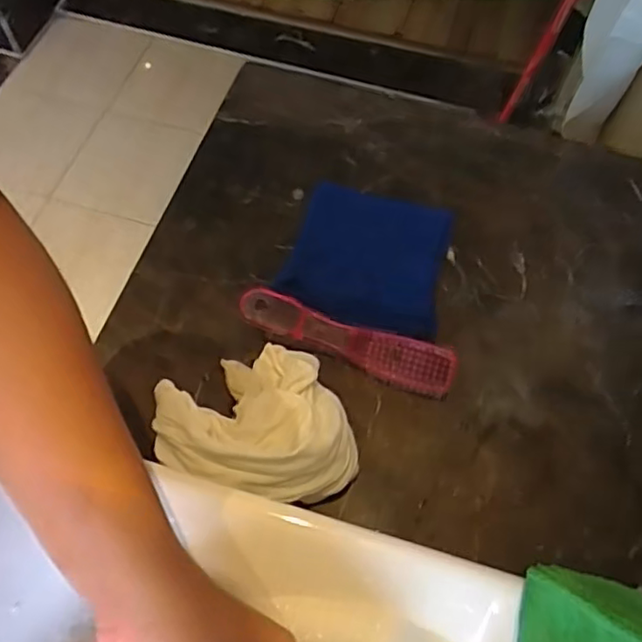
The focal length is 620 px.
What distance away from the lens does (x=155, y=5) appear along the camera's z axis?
174.1 cm

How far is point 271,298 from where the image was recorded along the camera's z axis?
52.0 centimetres

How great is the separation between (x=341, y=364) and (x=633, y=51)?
632 mm

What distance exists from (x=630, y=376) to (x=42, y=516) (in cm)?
46.4

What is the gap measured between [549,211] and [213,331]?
34.5 centimetres

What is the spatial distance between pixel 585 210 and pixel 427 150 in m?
0.172

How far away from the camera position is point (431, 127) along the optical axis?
2.244ft

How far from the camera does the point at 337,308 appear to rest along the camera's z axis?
54.8cm

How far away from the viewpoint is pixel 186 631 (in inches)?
10.25

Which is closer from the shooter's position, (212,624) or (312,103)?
(212,624)

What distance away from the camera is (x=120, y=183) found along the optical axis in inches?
57.42

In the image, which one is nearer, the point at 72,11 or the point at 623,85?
the point at 623,85

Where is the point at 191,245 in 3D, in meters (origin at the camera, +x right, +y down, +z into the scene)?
(-0.125, -0.074, 0.603)

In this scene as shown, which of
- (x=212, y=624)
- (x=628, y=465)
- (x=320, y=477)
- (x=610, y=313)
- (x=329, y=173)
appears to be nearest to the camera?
(x=212, y=624)

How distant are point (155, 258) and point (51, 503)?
34.4 cm

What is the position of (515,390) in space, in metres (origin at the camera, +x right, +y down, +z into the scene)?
(0.167, 0.059, 0.529)

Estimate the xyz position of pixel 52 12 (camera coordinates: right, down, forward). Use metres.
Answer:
(-0.717, -0.826, 1.668)

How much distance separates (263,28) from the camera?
1.591m

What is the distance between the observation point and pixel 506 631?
0.337 m

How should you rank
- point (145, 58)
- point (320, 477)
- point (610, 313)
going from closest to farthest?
point (320, 477), point (610, 313), point (145, 58)

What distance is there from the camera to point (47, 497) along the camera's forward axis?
11.11 inches

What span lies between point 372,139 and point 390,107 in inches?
2.12

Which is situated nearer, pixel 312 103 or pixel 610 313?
pixel 610 313
